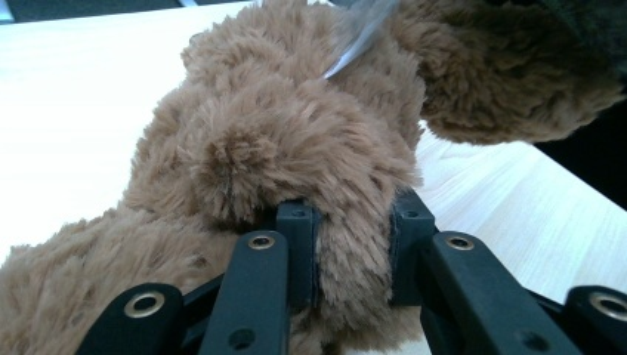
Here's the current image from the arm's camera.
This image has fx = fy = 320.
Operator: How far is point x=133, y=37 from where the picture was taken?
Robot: 33.2 cm
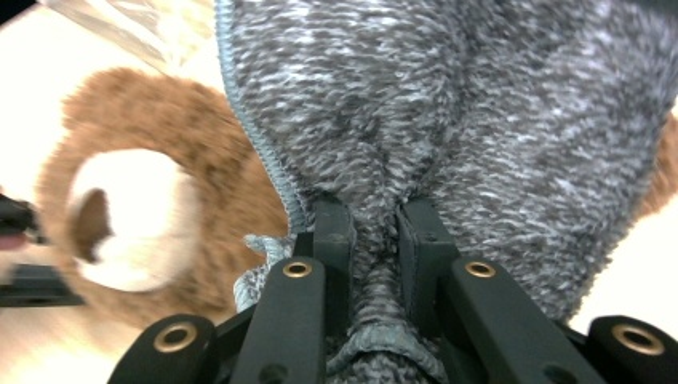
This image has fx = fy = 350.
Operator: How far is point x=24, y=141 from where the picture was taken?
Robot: 30.4 cm
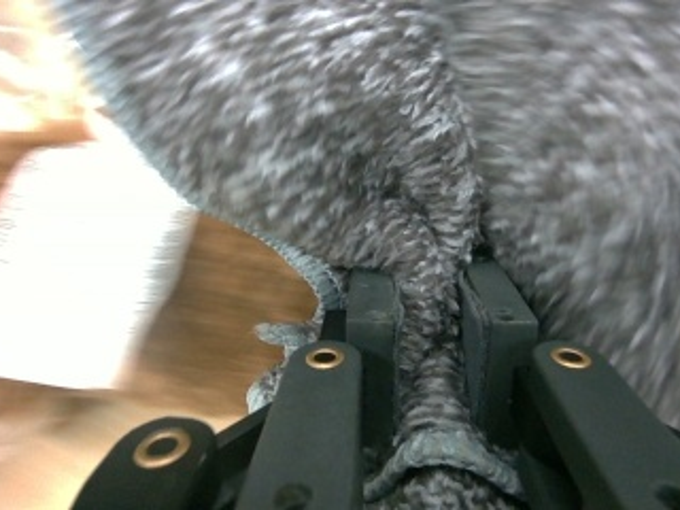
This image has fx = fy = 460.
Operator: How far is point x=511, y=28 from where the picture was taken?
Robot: 8.5 cm
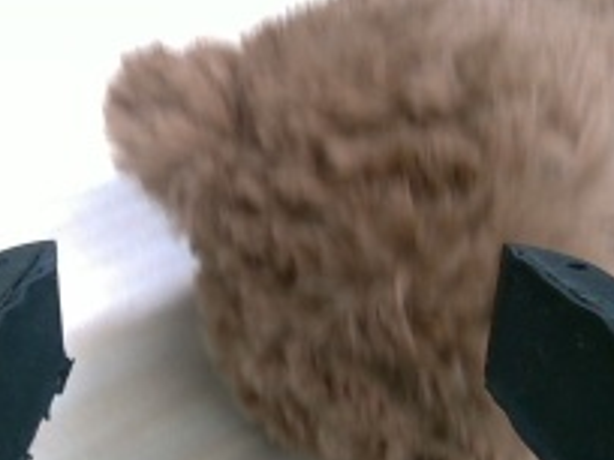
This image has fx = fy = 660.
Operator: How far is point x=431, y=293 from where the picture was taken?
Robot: 12.1 cm
